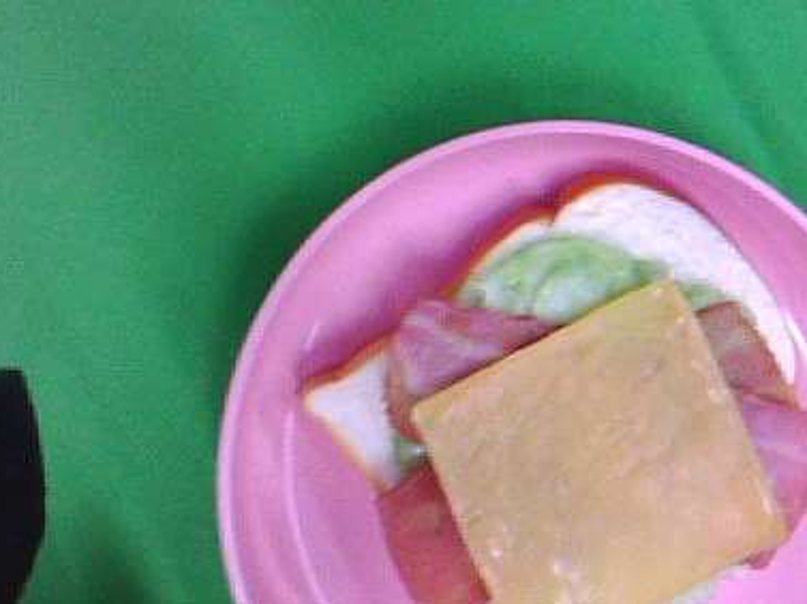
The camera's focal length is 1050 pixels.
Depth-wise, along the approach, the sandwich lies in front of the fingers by 15.2 centimeters.
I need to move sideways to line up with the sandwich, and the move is 3.5 centimeters to the right.
